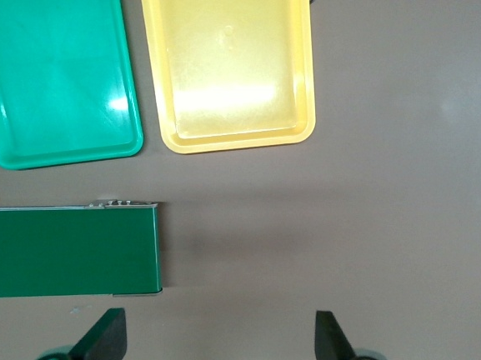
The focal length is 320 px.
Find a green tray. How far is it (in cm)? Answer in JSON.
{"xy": [56, 91], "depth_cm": 54.1}
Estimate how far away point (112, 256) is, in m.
0.535
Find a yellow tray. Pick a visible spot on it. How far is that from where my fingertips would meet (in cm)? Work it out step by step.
Where the fingertips would meet: pixel (223, 318), depth ≈ 16.4 cm
Yellow tray: pixel (232, 62), depth ≈ 54.9 cm
Ahead = object depth - fingertip depth = 54.9 - 16.4 = 38.5 cm
Right of the fingertips ≈ -1.0 cm
Down from the fingertips ≈ -29.8 cm
Straight-line distance = √(ahead² + right² + down²) = √(38.5² + (-1.0)² + (-29.8)²) = 48.7 cm
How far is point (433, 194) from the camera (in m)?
0.620
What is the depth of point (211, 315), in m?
0.641
